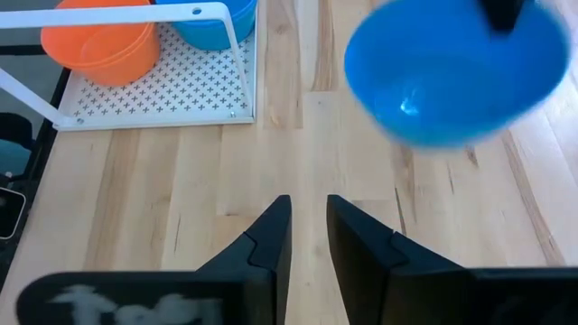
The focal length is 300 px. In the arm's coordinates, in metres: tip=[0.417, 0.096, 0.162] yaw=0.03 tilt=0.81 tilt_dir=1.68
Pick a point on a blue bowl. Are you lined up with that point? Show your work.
Blue bowl: at (446, 78)
Where the gripper would land if lowered vertically: (315, 264)
Offset right in the picture ≈ 0.100 m
Offset up in the picture ≈ 0.116 m
Picture right, in the arm's axes = (cos(yaw), sin(yaw)) = (cos(0.03), sin(0.03)) = (1.000, 0.030)
Picture up, in the arm's axes = (-sin(yaw), cos(yaw)) = (-0.030, 1.000)
Move = offset right × picture right + offset up × picture up = 0.100 × (1.000, 0.030) + 0.116 × (-0.030, 1.000) = (0.097, 0.119) m
Target = tip + move = (0.417, 0.096) + (0.097, 0.119) = (0.514, 0.215) m
Length of the move = √(0.097² + 0.119²) = 0.154 m
Lined up (within 0.02 m)? 0.154 ≥ 0.02, so no
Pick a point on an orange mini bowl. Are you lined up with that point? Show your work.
Orange mini bowl: at (77, 43)
Where the gripper would land if lowered vertically: (315, 264)
Offset right in the picture ≈ -0.260 m
Offset up in the picture ≈ 0.234 m
Picture right, in the arm's axes = (cos(yaw), sin(yaw)) = (cos(0.03), sin(0.03)) = (1.000, 0.030)
Picture up, in the arm's axes = (-sin(yaw), cos(yaw)) = (-0.030, 1.000)
Move = offset right × picture right + offset up × picture up = -0.260 × (1.000, 0.030) + 0.234 × (-0.030, 1.000) = (-0.267, 0.226) m
Target = tip + move = (0.417, 0.096) + (-0.267, 0.226) = (0.150, 0.322) m
Length of the move = √((-0.267)² + 0.226²) = 0.350 m
Lined up (within 0.02 m)? 0.350 ≥ 0.02, so no
